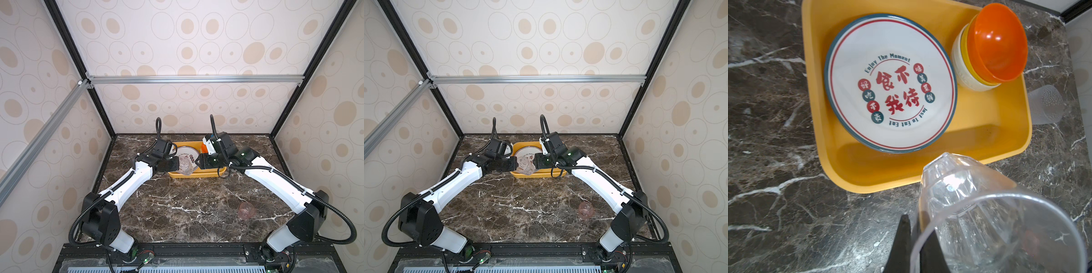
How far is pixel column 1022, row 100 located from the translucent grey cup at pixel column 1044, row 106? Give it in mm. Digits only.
48
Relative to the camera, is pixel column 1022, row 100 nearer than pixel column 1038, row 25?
Yes
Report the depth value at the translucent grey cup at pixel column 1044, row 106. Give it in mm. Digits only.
289
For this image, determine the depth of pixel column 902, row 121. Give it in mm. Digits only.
242
